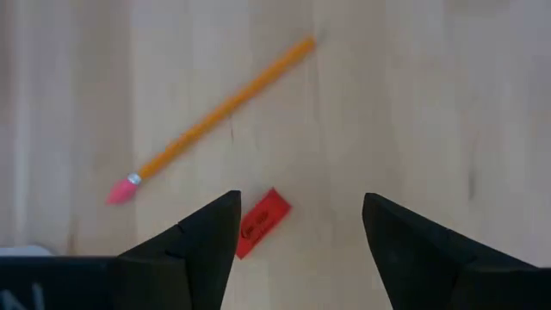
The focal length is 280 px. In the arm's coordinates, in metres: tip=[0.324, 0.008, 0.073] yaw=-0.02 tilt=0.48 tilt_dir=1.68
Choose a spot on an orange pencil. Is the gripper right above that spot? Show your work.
Orange pencil: pixel (216, 116)
Going straight down, the gripper lands at: (301, 200)
Error right in the image ~ -0.061 m
Error up in the image ~ 0.060 m
Image right, in the arm's axes = (cos(yaw), sin(yaw)) = (cos(-0.02), sin(-0.02)) = (1.000, -0.020)
Image up, in the arm's axes = (-sin(yaw), cos(yaw)) = (0.020, 1.000)
Move = error right * image right + error up * image up = -0.061 * (1.000, -0.020) + 0.060 * (0.020, 1.000) = (-0.060, 0.061) m
Goal = tip + move = (0.324, 0.008) + (-0.060, 0.061) = (0.264, 0.069) m
Length of the move = sqrt((-0.060)**2 + 0.061**2) = 0.086 m
Lined up (within 0.02 m)? 0.086 >= 0.02, so no
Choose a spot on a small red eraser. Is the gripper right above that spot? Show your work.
Small red eraser: pixel (260, 220)
Going straight down, the gripper lands at: (301, 200)
Error right in the image ~ -0.029 m
Error up in the image ~ -0.014 m
Image right, in the arm's axes = (cos(yaw), sin(yaw)) = (cos(-0.02), sin(-0.02)) = (1.000, -0.020)
Image up, in the arm's axes = (-sin(yaw), cos(yaw)) = (0.020, 1.000)
Move = error right * image right + error up * image up = -0.029 * (1.000, -0.020) + (-0.014) * (0.020, 1.000) = (-0.029, -0.013) m
Goal = tip + move = (0.324, 0.008) + (-0.029, -0.013) = (0.295, -0.005) m
Length of the move = sqrt((-0.029)**2 + (-0.013)**2) = 0.032 m
Lined up (within 0.02 m)? 0.032 >= 0.02, so no
